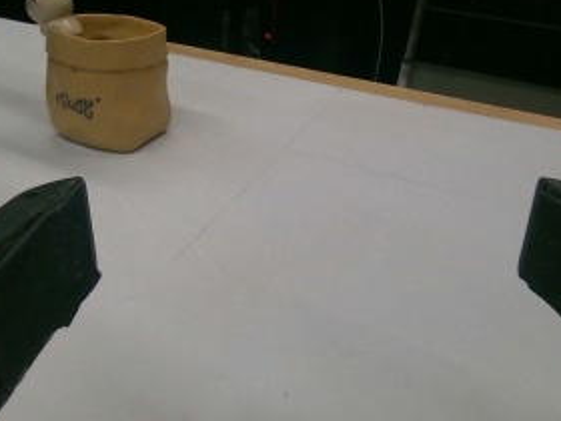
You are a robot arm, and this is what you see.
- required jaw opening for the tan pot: 8 cm
